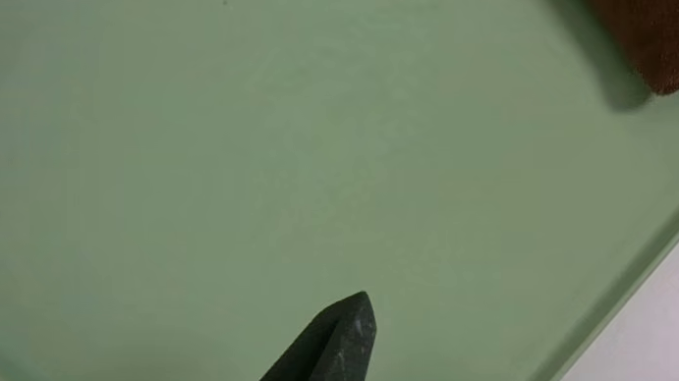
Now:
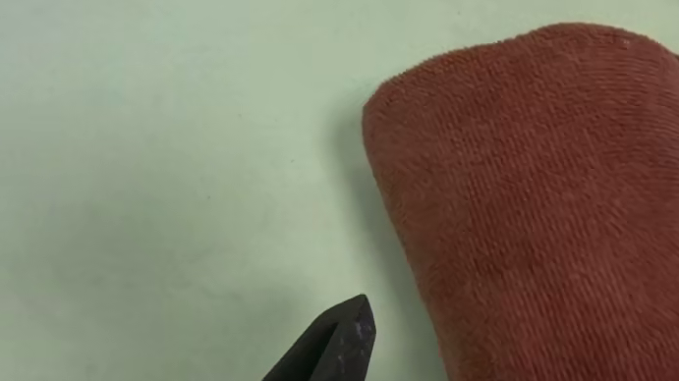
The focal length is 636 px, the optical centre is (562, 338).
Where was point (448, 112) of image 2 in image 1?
out of view
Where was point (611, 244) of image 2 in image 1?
out of view
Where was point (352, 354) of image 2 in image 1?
on the gripper
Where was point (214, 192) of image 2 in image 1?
out of view
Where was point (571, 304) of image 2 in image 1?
out of view
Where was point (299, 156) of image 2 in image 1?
out of view
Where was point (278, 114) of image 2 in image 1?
out of view
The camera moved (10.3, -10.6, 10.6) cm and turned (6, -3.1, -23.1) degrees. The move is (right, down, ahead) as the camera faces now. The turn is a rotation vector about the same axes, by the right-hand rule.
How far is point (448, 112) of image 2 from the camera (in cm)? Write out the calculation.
In image 1: out of view, so can't triangulate
Depth ≈ 13.5 cm
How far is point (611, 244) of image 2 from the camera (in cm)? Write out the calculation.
In image 1: out of view, so can't triangulate
Depth ≈ 12.5 cm
